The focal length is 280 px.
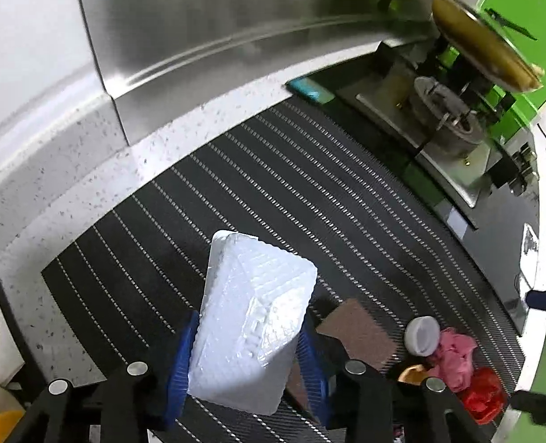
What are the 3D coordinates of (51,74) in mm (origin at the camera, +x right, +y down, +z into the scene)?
(-142, -105, 118)

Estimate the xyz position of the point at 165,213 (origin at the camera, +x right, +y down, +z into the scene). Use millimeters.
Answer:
(-80, -7, 195)

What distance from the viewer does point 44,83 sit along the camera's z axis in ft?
0.385

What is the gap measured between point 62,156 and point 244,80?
200 millimetres

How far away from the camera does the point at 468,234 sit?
24.1 cm

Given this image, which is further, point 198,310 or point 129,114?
point 129,114

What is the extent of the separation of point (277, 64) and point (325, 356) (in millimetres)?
314

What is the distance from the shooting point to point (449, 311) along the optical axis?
0.669ft

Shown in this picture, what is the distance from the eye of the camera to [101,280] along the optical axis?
0.163 meters

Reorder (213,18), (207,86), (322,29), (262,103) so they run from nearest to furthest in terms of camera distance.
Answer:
(213,18) → (207,86) → (262,103) → (322,29)

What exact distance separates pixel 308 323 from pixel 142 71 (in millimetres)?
216

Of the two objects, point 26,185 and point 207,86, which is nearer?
point 26,185

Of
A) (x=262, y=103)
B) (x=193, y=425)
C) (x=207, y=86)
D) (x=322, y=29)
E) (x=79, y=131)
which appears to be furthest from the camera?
(x=322, y=29)

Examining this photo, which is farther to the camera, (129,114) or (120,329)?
(129,114)

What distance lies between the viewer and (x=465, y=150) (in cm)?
27.1

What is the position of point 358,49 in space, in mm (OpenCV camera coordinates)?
(151, -294, 382)

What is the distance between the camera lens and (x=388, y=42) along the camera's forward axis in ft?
1.440

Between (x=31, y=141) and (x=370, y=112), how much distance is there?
325 mm

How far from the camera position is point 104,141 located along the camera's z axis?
0.623 feet

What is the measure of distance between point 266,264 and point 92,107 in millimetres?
178

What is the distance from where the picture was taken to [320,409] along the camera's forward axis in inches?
2.54

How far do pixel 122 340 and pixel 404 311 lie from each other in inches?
8.38

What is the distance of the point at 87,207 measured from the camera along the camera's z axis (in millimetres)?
185
